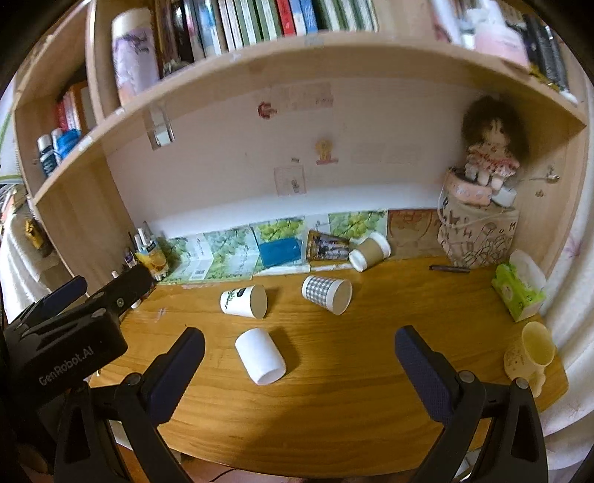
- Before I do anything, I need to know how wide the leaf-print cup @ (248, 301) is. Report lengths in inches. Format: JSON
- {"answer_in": 2.3}
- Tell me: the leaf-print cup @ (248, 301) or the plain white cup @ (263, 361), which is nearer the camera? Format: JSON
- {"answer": "plain white cup"}
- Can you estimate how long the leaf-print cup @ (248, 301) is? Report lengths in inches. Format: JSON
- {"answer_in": 4.0}
